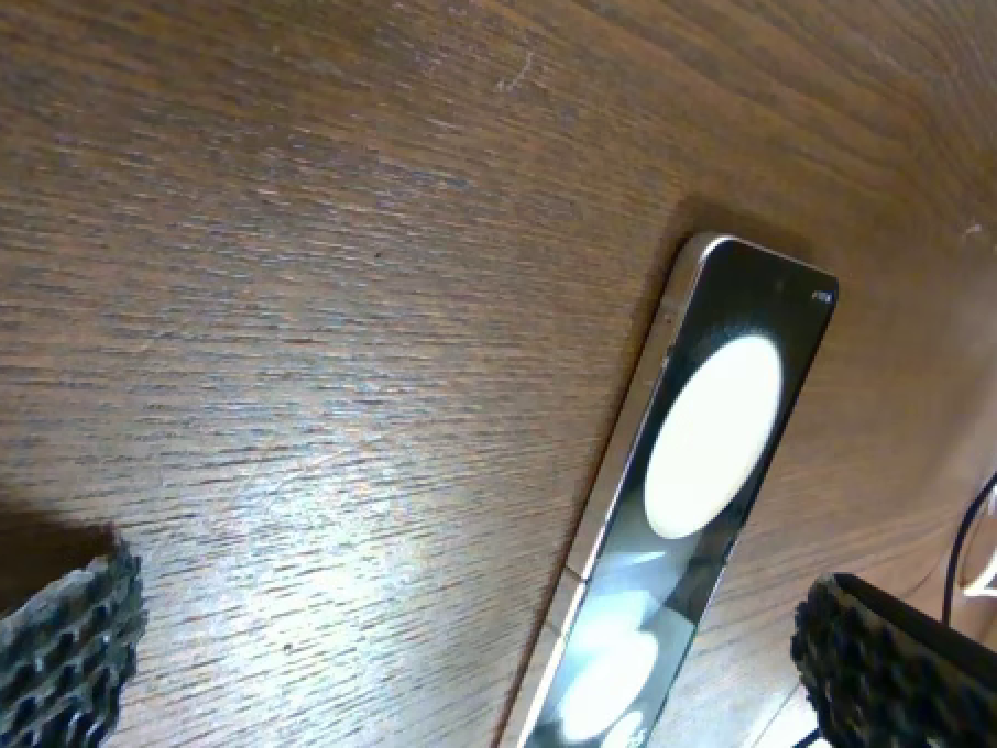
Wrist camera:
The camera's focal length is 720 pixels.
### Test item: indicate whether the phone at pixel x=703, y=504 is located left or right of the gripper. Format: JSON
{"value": "right"}

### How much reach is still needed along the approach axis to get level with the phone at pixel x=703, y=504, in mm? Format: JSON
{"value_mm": 80}

